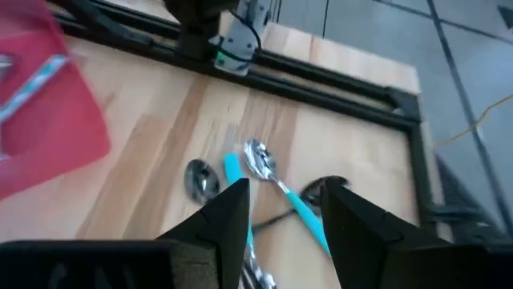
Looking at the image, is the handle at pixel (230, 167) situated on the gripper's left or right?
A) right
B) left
B) left

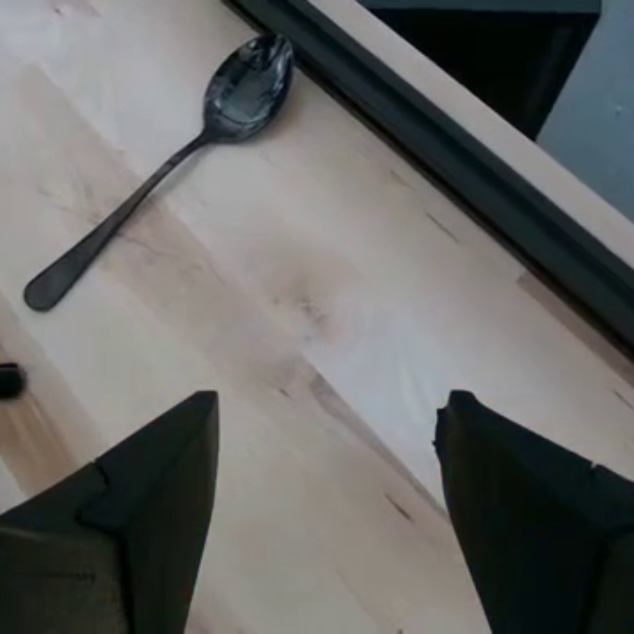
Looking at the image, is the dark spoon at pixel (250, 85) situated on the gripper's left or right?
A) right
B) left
B) left

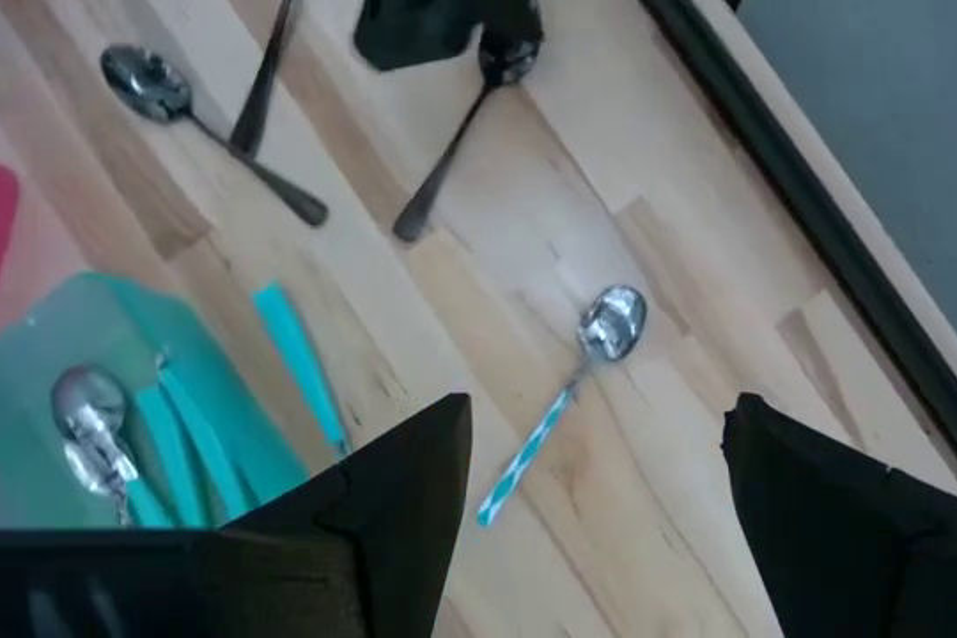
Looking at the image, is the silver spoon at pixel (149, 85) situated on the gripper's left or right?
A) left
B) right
A) left

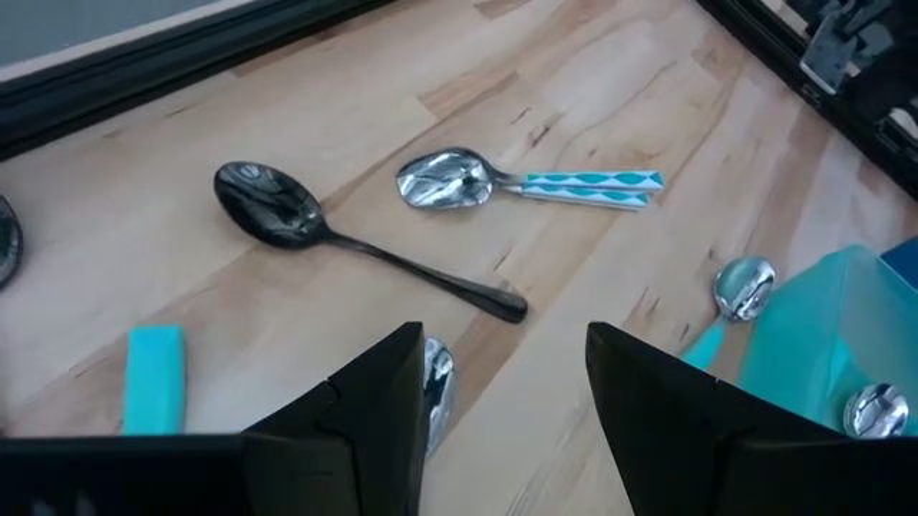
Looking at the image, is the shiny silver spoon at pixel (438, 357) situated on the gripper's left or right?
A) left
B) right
A) left

